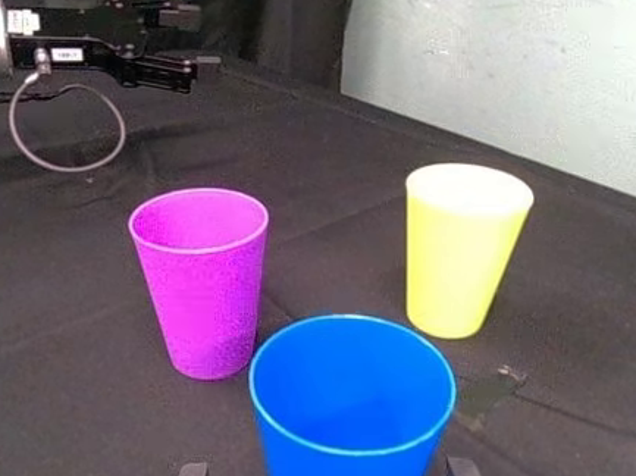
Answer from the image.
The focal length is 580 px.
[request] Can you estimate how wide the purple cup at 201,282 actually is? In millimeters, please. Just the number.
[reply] 55
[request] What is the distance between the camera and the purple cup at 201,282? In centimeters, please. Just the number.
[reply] 25.2
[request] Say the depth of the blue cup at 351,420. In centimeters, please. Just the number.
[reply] 23.0
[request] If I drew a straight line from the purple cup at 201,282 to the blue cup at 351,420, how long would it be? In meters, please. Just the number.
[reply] 0.087
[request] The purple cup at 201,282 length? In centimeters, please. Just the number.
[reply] 9.6
